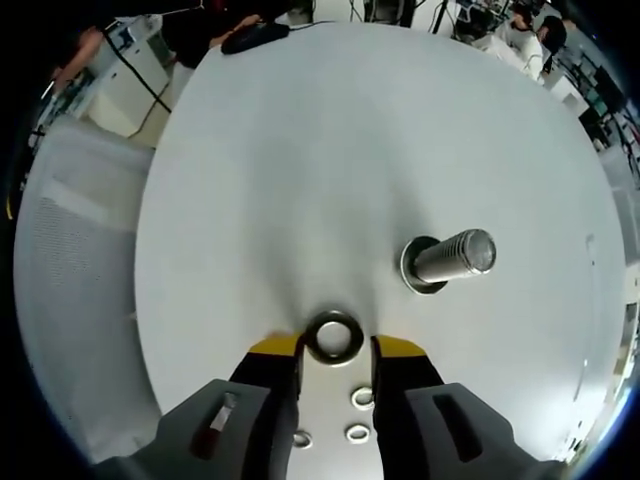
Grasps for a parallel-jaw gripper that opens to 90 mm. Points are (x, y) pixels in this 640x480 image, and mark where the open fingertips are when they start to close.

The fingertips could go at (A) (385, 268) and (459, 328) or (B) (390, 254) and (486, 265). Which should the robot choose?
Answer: B

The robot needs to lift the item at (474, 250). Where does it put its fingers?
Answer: [[427, 208], [451, 317]]

